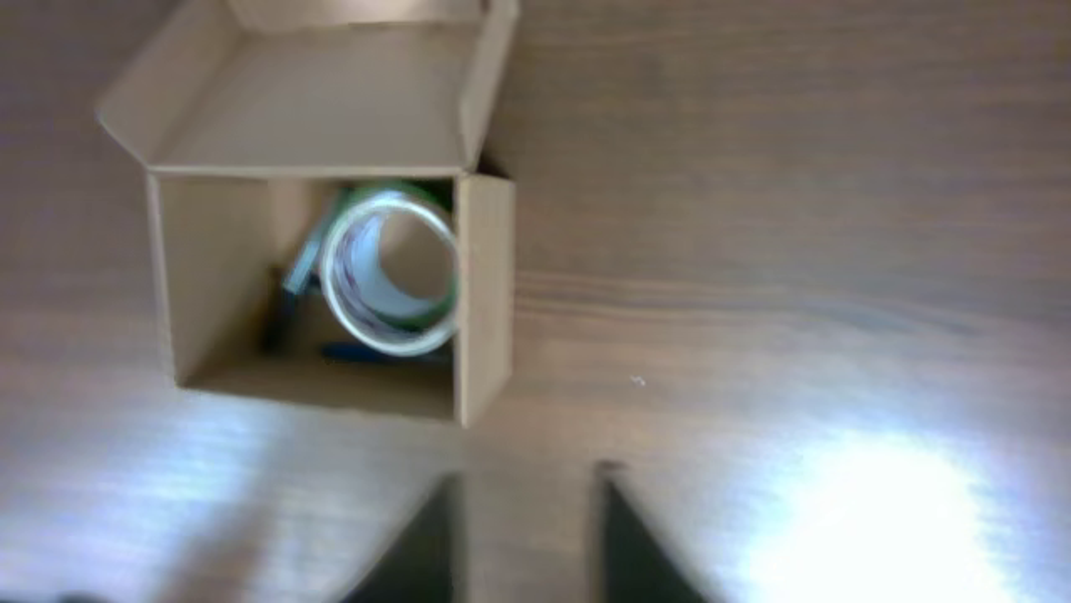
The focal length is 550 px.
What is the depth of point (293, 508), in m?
0.452
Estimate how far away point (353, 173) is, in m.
0.301
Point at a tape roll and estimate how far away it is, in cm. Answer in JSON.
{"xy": [389, 258], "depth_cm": 38.8}
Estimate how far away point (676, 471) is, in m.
0.380
